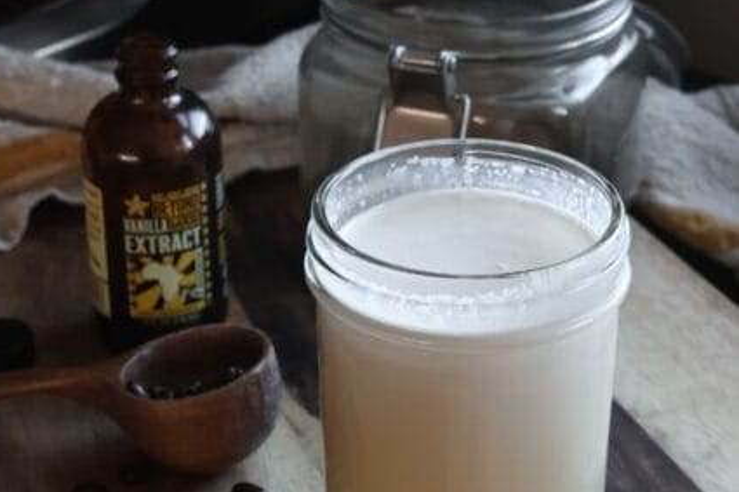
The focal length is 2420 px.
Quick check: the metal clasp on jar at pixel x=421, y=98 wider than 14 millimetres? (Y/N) Y.
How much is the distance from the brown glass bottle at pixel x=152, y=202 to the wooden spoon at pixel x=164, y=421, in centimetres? Roughly 8.6 centimetres.
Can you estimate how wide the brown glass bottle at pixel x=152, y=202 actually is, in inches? My estimate is 1.9 inches.
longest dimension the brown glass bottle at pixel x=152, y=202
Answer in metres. It comes to about 0.104 metres.
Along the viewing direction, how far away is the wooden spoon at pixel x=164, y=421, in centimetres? Approximately 78.9 centimetres.
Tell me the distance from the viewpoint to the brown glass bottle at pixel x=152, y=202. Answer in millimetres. Its depth is about 840 millimetres.
